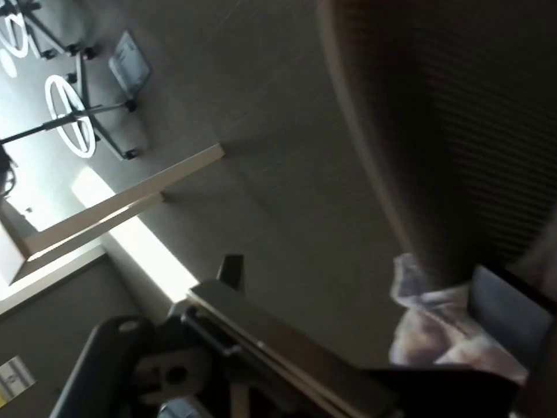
What's the distance between the surface at x=316, y=281 and the surface at x=273, y=235? [meters]
=> 0.3 meters
Could you estimate how far the surface at x=316, y=281 is from the camera? [meters]
=> 2.2 meters
For my depth test, please say which of the surface at x=281, y=62 and the surface at x=93, y=170 is the farther object.
=> the surface at x=93, y=170
